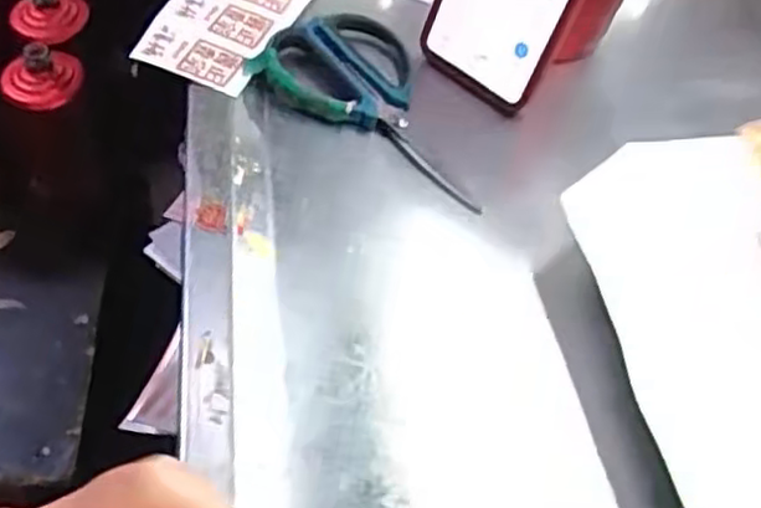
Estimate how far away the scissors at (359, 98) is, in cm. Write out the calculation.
Opposite edges: (246, 72), (476, 204)
Actual size across the line of sight ≈ 15.2 cm
Size in the image = sqrt((476 - 246)^2 + (204 - 72)^2) = 265 px
Focal length ≈ 840 px
Distance from the camera = focal length * actual size / size in the image = 840 * 15.2 / 265 = 48.2 cm
